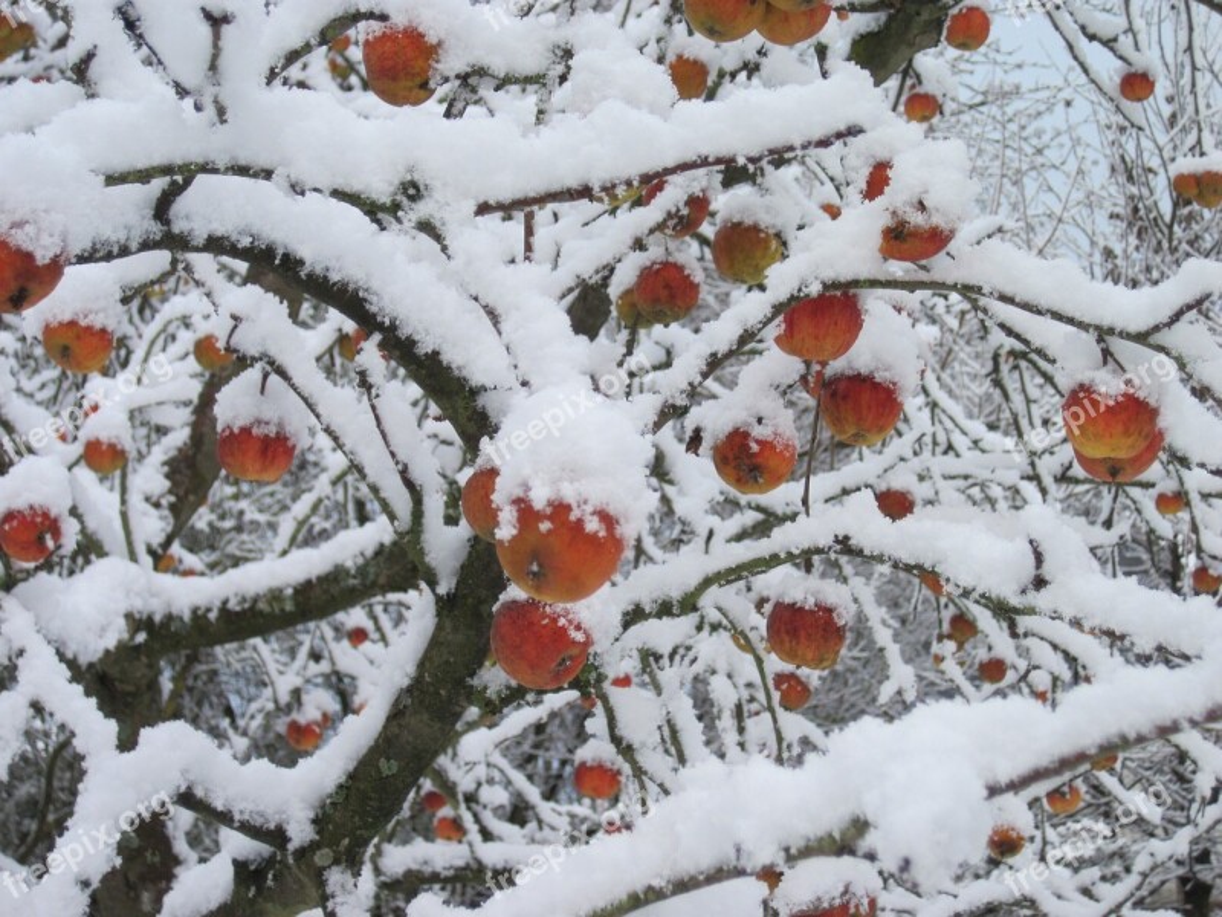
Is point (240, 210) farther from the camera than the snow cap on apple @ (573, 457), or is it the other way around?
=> Point (240, 210)
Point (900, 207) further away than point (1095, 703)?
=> Yes
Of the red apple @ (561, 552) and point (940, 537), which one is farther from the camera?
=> Point (940, 537)
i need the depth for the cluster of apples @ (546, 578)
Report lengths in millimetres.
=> About 782 mm
